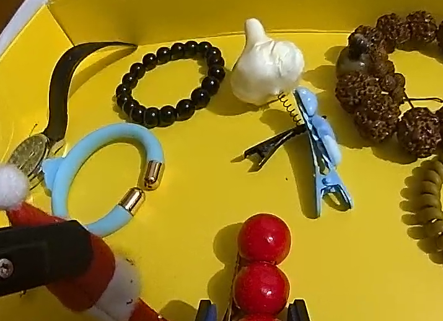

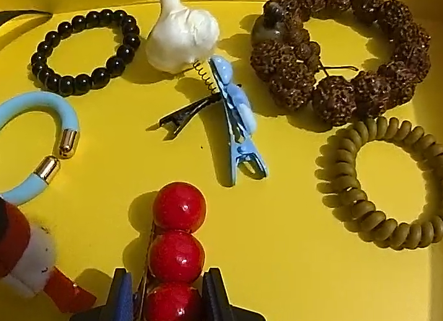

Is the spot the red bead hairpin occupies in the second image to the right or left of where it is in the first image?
left
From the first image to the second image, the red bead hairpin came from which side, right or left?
right
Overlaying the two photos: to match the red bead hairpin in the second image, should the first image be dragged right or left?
left
